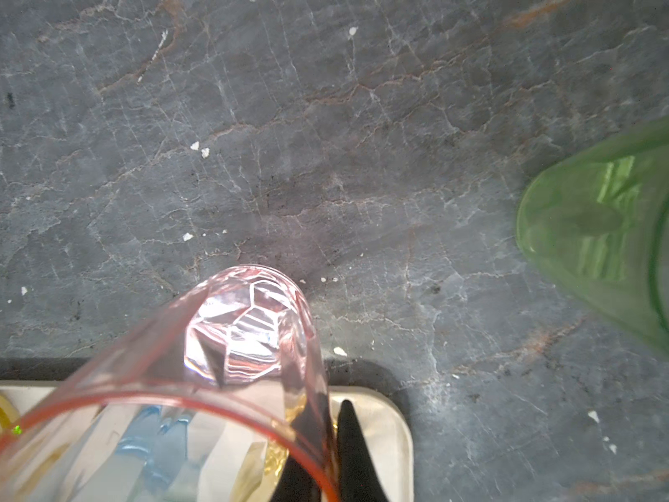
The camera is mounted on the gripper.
Query: Let me know the depth of point x=65, y=205. (Unit: cm)
Result: 18.8
Query: I'd like to know the distance between point x=469, y=460 and point x=470, y=163. (Unit: cm)
Result: 18.0
Query: Is point x=589, y=26 less than 8 centimeters out from the lens? Answer yes or no.
Result: no
Query: Compared with point x=69, y=95, is point x=45, y=344 farther from the camera? Answer yes or no.
Result: yes
Query: How much farther off is point x=469, y=460 than point x=470, y=163 in cm?
Result: 3.0
Query: Tell me how far into the scene point x=474, y=243 sits, measured from the camera. (Unit: cm)
Result: 16.7
Query: If you measured straight from point x=474, y=243 to point x=69, y=95 with a ruler, what would you get in cm?
Result: 26.5
Query: I'm wondering how far point x=589, y=26 is from point x=65, y=205. (Unit: cm)
Result: 32.4
